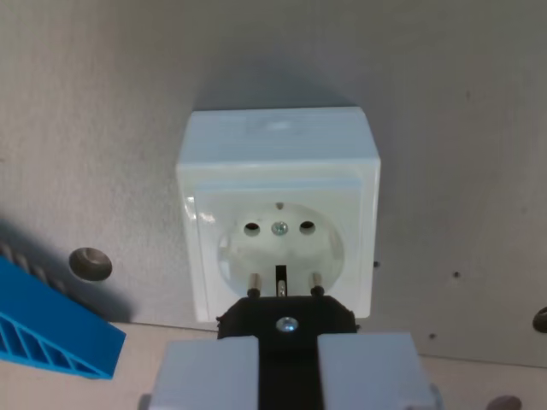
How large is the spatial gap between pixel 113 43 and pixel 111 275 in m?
0.103

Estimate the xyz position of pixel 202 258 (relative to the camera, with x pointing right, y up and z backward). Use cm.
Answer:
(-2.4, -1.6, -16.3)

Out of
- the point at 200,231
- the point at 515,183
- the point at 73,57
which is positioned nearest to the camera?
the point at 200,231

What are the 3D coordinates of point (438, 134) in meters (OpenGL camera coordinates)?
(0.062, 0.028, -0.195)

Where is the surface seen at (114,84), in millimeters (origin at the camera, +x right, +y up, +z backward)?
(-59, 45, -186)

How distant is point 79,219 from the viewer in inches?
8.44

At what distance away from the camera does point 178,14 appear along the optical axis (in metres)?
0.173

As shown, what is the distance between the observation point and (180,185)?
0.152 metres

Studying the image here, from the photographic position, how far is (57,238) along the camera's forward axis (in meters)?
0.219

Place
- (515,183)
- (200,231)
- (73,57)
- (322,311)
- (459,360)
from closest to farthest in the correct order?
(322,311) < (200,231) < (73,57) < (515,183) < (459,360)

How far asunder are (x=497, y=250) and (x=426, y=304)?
0.040m

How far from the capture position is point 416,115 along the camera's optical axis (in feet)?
0.628

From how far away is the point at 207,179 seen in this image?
151mm

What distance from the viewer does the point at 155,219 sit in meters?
0.214

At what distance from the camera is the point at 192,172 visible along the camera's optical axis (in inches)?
5.92

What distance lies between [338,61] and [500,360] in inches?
6.80

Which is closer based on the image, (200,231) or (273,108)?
(200,231)

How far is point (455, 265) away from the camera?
226 mm

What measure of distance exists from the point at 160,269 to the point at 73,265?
0.125 ft

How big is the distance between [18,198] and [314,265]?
0.125 metres

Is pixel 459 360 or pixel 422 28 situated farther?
pixel 459 360

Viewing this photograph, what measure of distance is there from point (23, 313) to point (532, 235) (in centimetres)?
21.3

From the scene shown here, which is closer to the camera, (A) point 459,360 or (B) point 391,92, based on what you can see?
(B) point 391,92
